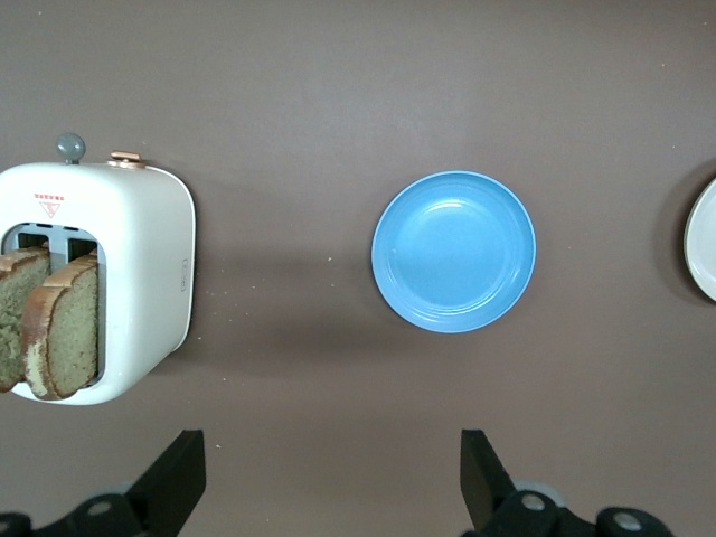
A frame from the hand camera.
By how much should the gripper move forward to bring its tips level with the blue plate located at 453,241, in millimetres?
381 mm forward.

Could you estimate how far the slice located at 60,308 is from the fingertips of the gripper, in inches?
It measures 11.0 in.

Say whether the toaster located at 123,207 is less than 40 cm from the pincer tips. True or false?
True

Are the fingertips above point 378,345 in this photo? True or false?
False.

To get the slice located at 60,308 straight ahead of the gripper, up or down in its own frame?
In the gripper frame, pointing straight at the slice located at 60,308 requires the gripper to move up.

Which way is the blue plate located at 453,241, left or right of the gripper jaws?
Right!

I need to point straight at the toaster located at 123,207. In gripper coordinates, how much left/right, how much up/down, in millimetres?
To line the gripper up with the toaster located at 123,207 in its own frame, it should move 198 mm left and 101 mm up.

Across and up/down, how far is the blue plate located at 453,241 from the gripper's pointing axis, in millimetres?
Move the gripper 123 mm right and 69 mm up.

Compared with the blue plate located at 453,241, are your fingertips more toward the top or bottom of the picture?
The fingertips are nearer the bottom of the picture than the blue plate located at 453,241.

